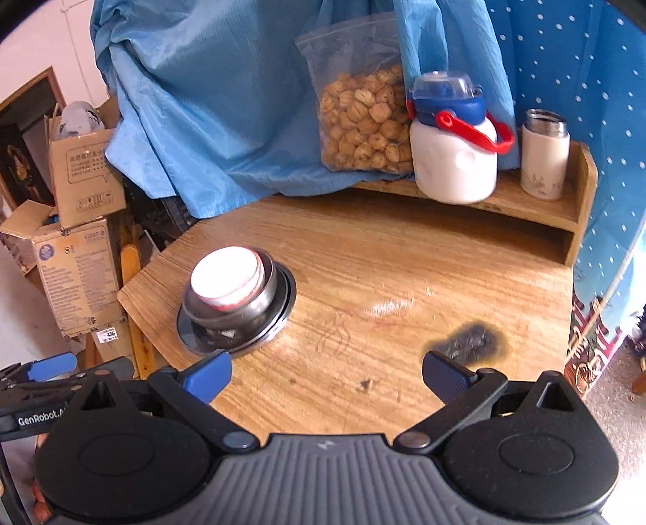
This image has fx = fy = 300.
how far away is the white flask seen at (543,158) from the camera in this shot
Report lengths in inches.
10.8in.

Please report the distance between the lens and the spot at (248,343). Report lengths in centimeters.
31.7cm.

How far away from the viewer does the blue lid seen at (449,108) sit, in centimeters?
26.6cm.

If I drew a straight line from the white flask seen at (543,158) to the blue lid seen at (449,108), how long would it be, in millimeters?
137mm.

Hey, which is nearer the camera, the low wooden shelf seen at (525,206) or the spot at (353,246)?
The low wooden shelf seen at (525,206).

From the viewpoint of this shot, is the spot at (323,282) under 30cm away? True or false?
False.

